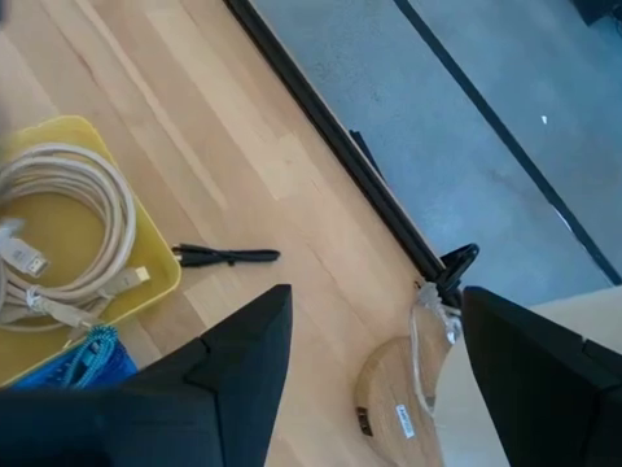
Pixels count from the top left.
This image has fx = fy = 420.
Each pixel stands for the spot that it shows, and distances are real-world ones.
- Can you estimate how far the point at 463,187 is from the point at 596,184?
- 763 mm.
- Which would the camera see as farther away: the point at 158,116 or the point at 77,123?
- The point at 158,116.
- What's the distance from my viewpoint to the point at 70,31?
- 486 mm.
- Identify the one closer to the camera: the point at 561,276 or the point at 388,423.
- The point at 388,423.
